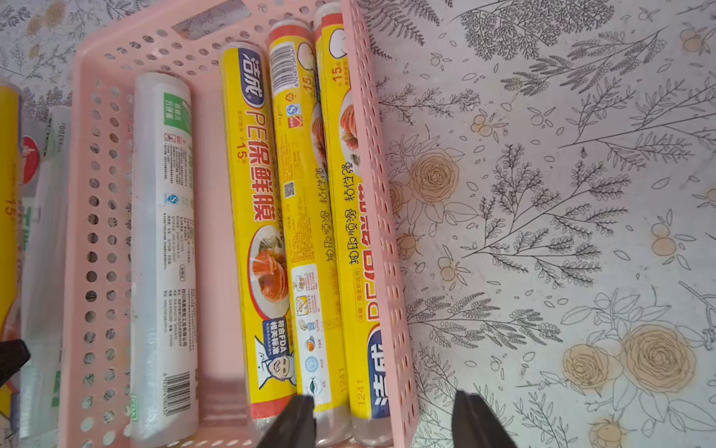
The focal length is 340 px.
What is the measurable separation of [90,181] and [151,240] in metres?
0.07

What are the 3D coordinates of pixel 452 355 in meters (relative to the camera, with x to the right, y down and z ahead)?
(0.069, 0.089, 0.243)

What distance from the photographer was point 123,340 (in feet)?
1.01

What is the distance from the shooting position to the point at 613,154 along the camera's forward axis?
22.5 centimetres

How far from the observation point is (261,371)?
0.833ft

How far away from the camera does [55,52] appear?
1.573 feet

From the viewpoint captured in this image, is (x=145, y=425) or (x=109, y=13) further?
(x=109, y=13)

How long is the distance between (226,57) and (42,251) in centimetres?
26.5

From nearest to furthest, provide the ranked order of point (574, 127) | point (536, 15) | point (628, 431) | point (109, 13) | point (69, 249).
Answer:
point (628, 431) → point (574, 127) → point (536, 15) → point (69, 249) → point (109, 13)

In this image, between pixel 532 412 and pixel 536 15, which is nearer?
pixel 532 412

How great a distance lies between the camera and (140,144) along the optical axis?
0.32m

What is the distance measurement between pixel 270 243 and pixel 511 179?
19.1cm

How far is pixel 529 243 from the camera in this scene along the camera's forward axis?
236 mm

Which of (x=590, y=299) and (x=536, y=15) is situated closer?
(x=590, y=299)

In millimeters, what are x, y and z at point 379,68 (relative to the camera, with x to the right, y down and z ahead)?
(20, -128, 301)

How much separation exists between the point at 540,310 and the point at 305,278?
167 mm

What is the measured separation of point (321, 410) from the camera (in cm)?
23.6

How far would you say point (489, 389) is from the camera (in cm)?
23.2

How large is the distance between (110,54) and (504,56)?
0.34m

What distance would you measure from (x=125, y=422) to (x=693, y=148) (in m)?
0.47

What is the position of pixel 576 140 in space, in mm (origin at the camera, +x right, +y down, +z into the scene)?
(158, -56, 235)

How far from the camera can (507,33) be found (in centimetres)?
26.5

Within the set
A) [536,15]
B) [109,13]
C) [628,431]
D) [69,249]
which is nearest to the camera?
[628,431]
